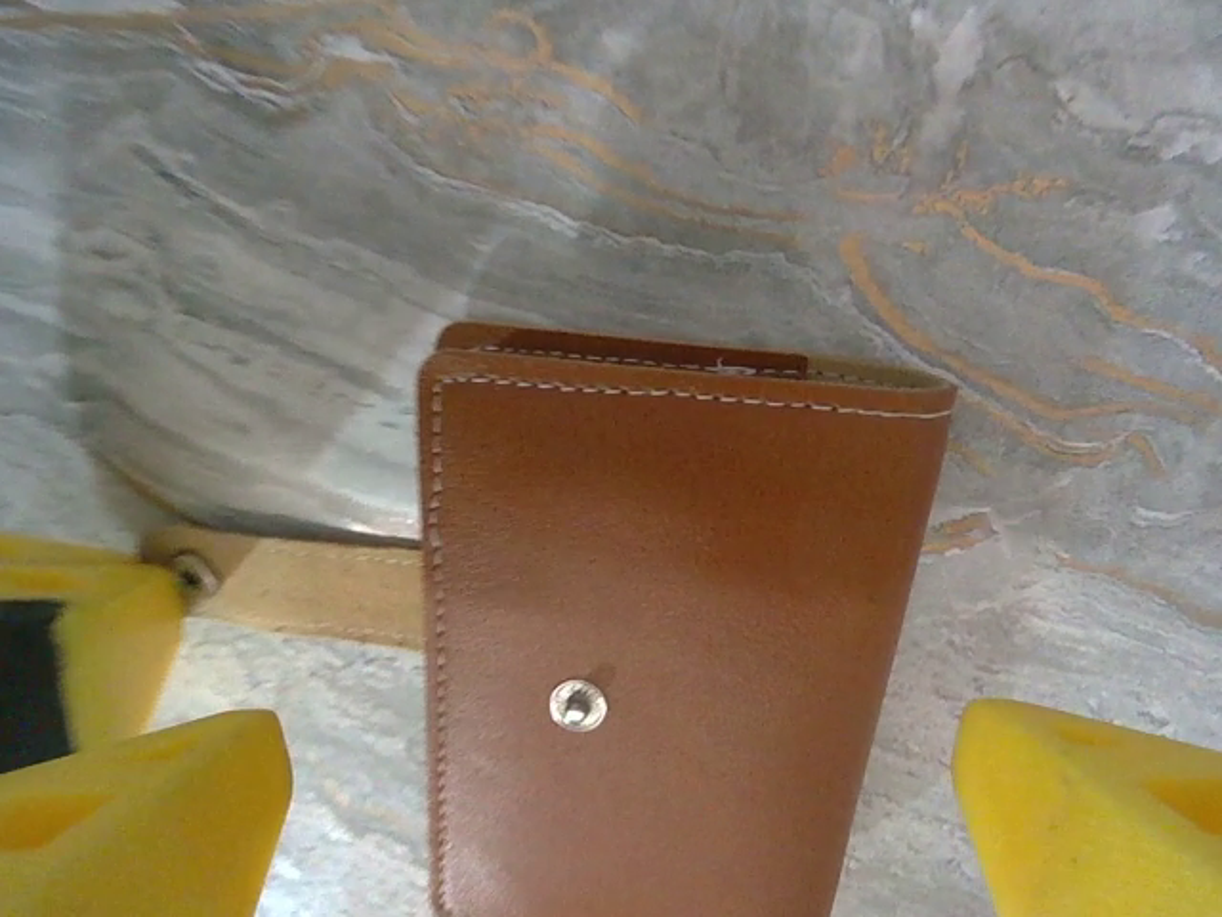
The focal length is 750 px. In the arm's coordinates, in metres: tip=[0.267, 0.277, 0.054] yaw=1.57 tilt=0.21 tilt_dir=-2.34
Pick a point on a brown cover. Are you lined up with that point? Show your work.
Brown cover: at (680, 526)
Going straight down, the gripper lands at: (639, 661)
Offset right in the image ≈ 0.006 m
Offset up in the image ≈ 0.023 m
Image right, in the arm's axes = (cos(yaw), sin(yaw)) = (cos(1.57), sin(1.57)) = (0.001, 1.000)
Image up, in the arm's axes = (-sin(yaw), cos(yaw)) = (-1.000, 0.001)
Move = offset right × image right + offset up × image up = 0.006 × (0.001, 1.000) + 0.023 × (-1.000, 0.001) = (-0.023, 0.006) m
New position = tip + move = (0.267, 0.277) + (-0.023, 0.006) = (0.244, 0.283) m
Distance to move = √((-0.023)² + 0.006²) = 0.024 m
Lined up (within 0.02 m)? 0.024 ≥ 0.02, so no
